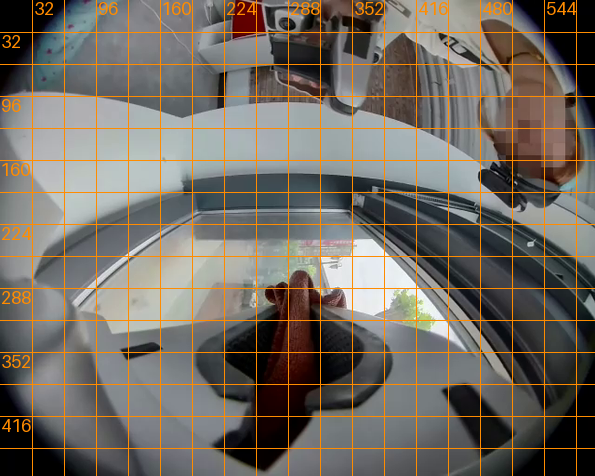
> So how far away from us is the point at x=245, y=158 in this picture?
approximately 44 cm
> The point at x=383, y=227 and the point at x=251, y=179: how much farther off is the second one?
approximately 14 cm
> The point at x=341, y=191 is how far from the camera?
approximately 46 cm
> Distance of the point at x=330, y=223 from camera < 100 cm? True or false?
true
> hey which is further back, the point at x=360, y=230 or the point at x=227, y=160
the point at x=227, y=160
